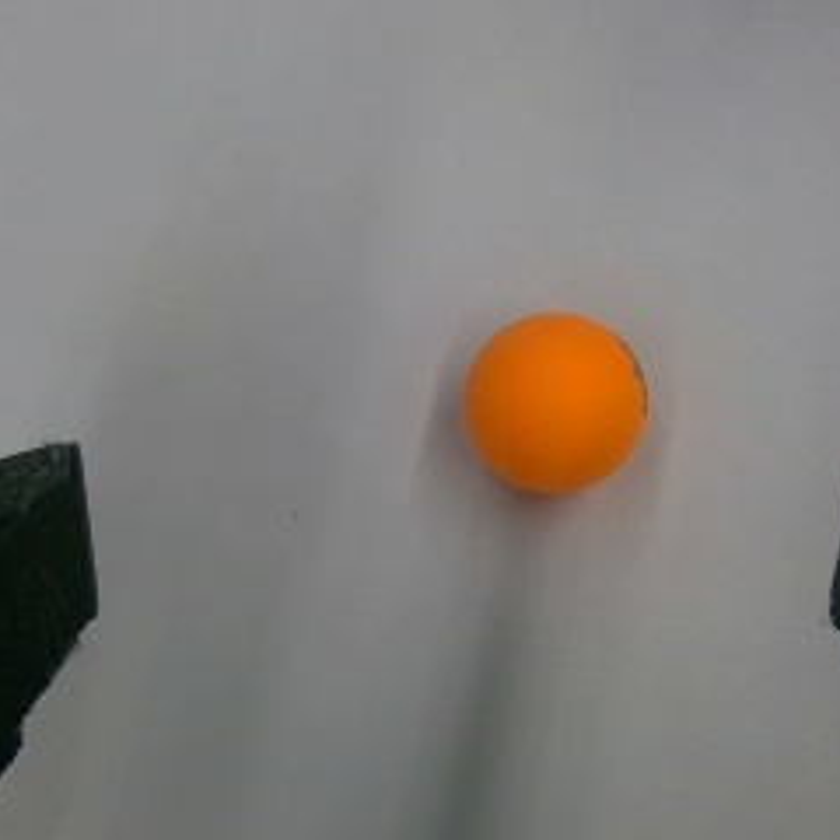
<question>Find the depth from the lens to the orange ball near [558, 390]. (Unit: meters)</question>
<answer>0.158 meters</answer>
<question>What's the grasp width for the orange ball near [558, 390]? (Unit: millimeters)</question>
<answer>38 millimeters</answer>
